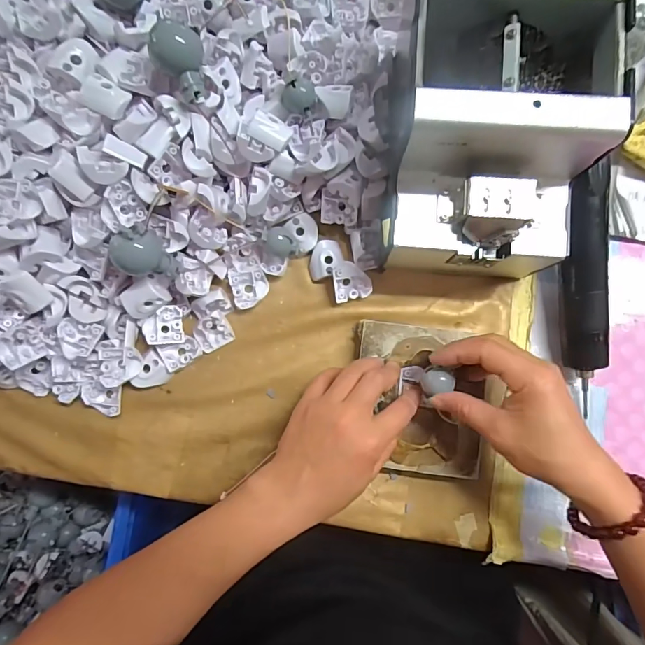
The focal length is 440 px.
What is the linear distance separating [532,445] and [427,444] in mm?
89

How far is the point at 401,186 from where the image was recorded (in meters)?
0.317

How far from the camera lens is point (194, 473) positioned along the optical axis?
1.231 ft

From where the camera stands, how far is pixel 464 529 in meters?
0.361

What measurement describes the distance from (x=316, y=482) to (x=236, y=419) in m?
0.115

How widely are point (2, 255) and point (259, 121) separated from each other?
21.9 centimetres

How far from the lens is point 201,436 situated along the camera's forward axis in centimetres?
37.5

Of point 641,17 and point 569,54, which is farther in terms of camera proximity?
point 641,17

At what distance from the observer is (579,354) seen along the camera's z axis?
0.355 meters

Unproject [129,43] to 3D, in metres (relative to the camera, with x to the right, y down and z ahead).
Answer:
(-0.152, -0.219, 0.343)

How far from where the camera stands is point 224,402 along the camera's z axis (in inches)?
14.89

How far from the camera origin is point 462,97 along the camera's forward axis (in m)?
0.255

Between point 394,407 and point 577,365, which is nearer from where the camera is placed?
point 394,407

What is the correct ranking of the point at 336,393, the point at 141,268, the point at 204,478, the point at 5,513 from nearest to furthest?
the point at 336,393 → the point at 141,268 → the point at 204,478 → the point at 5,513

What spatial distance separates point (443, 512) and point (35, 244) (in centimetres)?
38.5

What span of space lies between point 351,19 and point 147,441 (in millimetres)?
411

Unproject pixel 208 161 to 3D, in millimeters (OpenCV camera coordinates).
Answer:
(-90, -127, 344)

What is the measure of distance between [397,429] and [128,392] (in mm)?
233

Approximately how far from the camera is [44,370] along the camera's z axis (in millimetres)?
381

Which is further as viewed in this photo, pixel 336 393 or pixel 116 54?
pixel 116 54

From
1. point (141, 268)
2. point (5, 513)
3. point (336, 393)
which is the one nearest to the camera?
point (336, 393)

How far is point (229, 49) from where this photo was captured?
0.357 m

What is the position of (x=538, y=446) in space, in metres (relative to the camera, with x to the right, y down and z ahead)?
(0.132, 0.076, 0.267)
